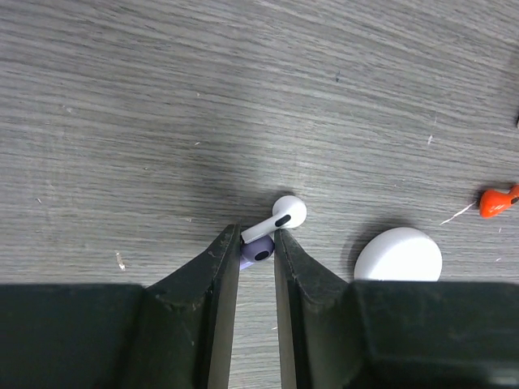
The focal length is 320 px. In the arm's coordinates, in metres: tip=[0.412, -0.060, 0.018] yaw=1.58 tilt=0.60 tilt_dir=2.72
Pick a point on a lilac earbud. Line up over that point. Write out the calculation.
Lilac earbud: pixel (256, 251)
Going straight down, the gripper lands at: (254, 231)
Gap right in the image ≈ -0.002 m
Gap up in the image ≈ -0.005 m
Image right, in the arm's axes = (cos(yaw), sin(yaw)) = (cos(1.58), sin(1.58)) = (-0.009, 1.000)
Image up, in the arm's axes = (-sin(yaw), cos(yaw)) = (-1.000, -0.009)
Move = gap right * image right + gap up * image up = -0.002 * (-0.009, 1.000) + (-0.005) * (-1.000, -0.009) = (0.005, -0.002) m
Goal = tip + move = (0.412, -0.060) + (0.005, -0.002) = (0.417, -0.062) m
Length of the move = sqrt(0.005^2 + (-0.002)^2) = 0.005 m
Already lined up (within 0.02 m)? 0.005 < 0.02, so yes
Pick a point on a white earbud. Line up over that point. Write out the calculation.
White earbud: pixel (289, 210)
Going straight down, the gripper lands at: (254, 231)
Gap right in the image ≈ 0.015 m
Gap up in the image ≈ 0.012 m
Image right, in the arm's axes = (cos(yaw), sin(yaw)) = (cos(1.58), sin(1.58)) = (-0.009, 1.000)
Image up, in the arm's axes = (-sin(yaw), cos(yaw)) = (-1.000, -0.009)
Move = gap right * image right + gap up * image up = 0.015 * (-0.009, 1.000) + 0.012 * (-1.000, -0.009) = (-0.012, 0.015) m
Goal = tip + move = (0.412, -0.060) + (-0.012, 0.015) = (0.400, -0.045) m
Length of the move = sqrt((-0.012)^2 + 0.015^2) = 0.019 m
Already lined up (within 0.02 m)? 0.019 < 0.02, so yes
